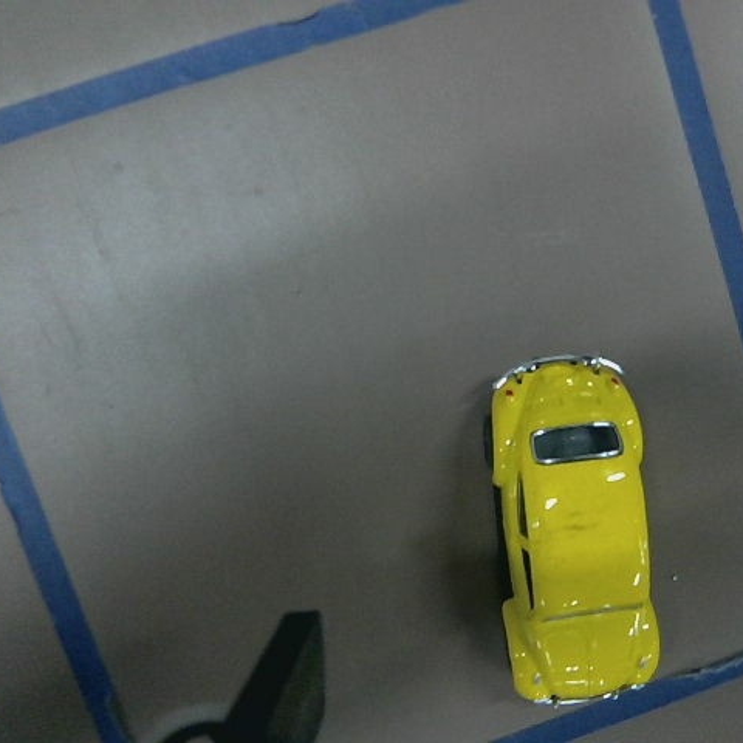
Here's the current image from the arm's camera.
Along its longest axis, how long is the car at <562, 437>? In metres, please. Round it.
0.11 metres
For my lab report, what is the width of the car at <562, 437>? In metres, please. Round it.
0.05 metres
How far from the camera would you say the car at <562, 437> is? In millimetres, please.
208 millimetres
